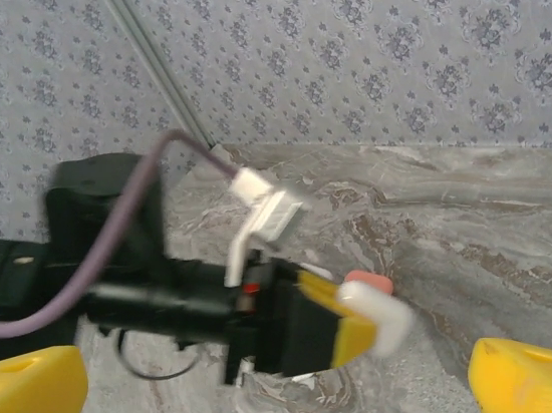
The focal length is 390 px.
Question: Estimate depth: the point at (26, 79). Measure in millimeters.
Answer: about 698mm

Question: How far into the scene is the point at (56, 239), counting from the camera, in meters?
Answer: about 0.213m

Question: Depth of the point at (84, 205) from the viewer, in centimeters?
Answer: about 20.6cm

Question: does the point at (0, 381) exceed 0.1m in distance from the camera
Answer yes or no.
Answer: no

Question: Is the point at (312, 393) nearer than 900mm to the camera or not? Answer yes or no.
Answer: yes

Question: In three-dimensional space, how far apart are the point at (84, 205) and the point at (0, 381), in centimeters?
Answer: about 14.7cm

